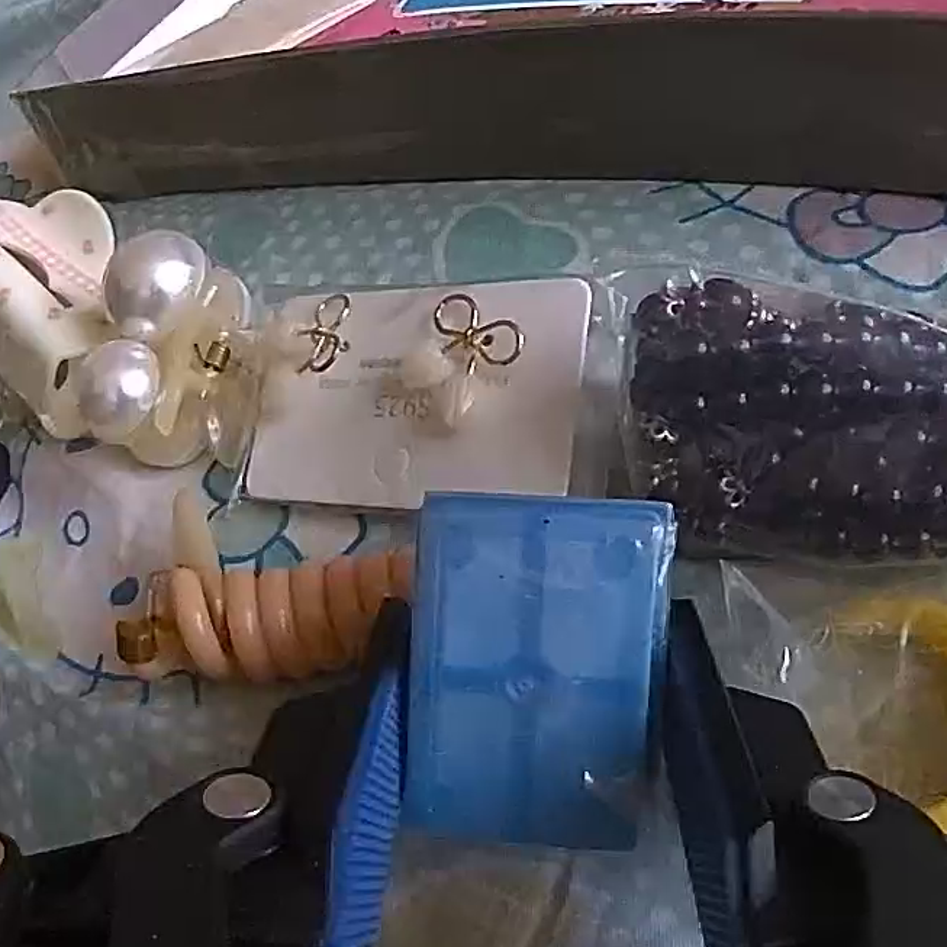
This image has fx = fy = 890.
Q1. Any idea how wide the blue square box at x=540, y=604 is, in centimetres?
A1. about 2.8 cm

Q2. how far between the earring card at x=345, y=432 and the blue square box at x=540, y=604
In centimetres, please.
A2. about 6.4 cm

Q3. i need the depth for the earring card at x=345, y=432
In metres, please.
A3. about 0.151 m

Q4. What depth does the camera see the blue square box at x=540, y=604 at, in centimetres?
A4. about 9.9 cm

